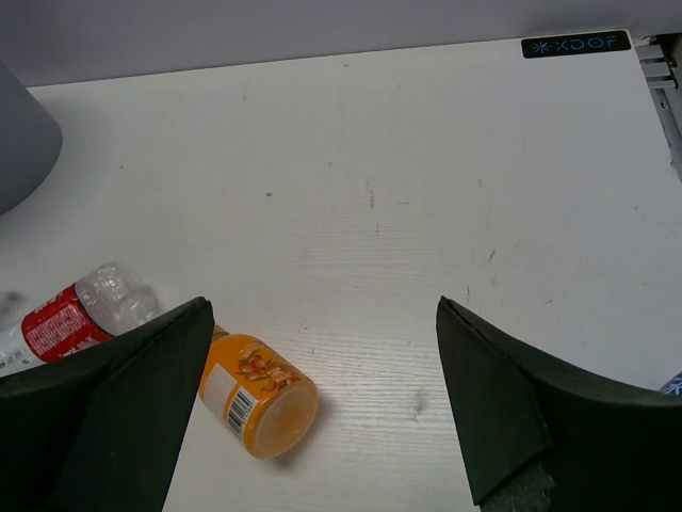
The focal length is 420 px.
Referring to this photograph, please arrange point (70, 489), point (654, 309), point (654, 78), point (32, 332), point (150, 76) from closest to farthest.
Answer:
1. point (70, 489)
2. point (654, 309)
3. point (32, 332)
4. point (654, 78)
5. point (150, 76)

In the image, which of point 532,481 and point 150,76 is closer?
point 532,481

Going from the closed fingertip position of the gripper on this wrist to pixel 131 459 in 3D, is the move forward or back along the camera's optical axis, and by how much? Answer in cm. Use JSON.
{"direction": "back", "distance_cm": 5.7}

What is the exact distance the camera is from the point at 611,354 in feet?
1.019

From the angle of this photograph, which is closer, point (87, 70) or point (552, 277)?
point (552, 277)

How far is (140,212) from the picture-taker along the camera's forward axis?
1.533ft

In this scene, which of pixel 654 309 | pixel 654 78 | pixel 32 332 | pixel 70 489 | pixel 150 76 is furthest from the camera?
pixel 150 76

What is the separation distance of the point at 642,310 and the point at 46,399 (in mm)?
380

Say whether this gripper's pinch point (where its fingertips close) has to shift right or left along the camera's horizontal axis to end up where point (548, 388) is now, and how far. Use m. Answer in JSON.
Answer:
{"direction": "right", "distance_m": 0.042}

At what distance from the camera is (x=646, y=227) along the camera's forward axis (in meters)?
0.352

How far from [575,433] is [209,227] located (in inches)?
16.53

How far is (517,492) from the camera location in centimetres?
8.3

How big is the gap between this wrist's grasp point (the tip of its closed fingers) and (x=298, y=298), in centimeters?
23.5

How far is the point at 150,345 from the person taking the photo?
101mm

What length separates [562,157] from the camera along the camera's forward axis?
1.310ft

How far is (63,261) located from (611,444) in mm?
527

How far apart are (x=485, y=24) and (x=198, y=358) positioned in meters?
0.506

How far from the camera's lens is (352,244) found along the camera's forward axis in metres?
0.397

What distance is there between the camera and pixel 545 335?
1.069 ft

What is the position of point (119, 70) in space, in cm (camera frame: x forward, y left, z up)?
(58.9, 31.6, 27.3)

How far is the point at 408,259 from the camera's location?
1.242ft

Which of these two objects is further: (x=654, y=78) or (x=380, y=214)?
(x=654, y=78)

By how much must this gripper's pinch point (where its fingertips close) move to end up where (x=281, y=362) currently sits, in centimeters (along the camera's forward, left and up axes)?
(14.9, 3.6, -5.5)

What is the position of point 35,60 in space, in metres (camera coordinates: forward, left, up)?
(0.587, 0.434, 0.287)

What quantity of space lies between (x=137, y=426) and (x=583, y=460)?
9.0 cm

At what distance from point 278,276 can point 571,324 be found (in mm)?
253

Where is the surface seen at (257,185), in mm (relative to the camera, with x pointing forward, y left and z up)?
(453, 91, 84)
